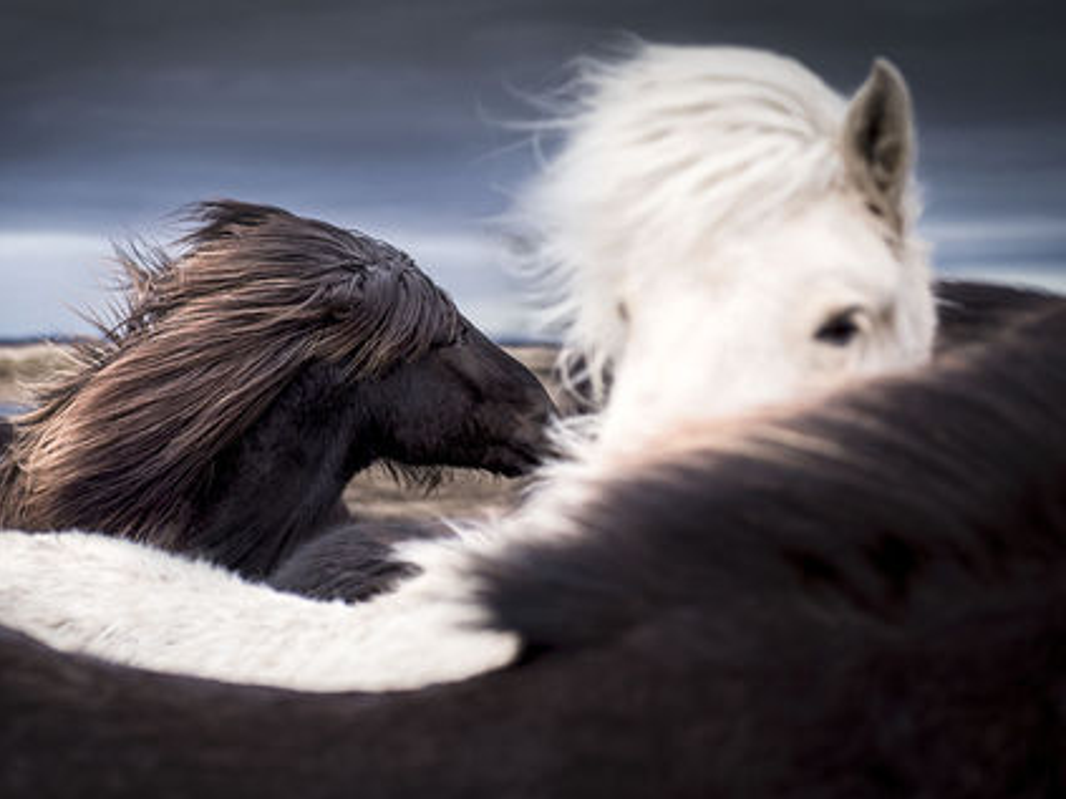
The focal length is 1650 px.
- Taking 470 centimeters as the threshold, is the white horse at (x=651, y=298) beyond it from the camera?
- no
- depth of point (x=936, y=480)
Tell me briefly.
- The range from the camera to point (x=936, y=480) is 154 centimeters.
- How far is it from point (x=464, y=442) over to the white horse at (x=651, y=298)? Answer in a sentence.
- The distance of point (x=464, y=442) from the white horse at (x=651, y=298) is about 110 centimeters.
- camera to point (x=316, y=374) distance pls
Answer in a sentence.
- The distance between the camera and point (x=316, y=374) comes out to 296 centimeters.
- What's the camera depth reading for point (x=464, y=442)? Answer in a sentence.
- Relative to the camera, point (x=464, y=442) sits at a depth of 316 centimeters.
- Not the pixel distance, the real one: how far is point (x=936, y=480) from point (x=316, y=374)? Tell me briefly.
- Point (x=936, y=480) and point (x=316, y=374) sit about 158 centimeters from each other.
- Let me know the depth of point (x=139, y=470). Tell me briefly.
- Looking through the camera, point (x=139, y=470) is about 288 centimeters away.
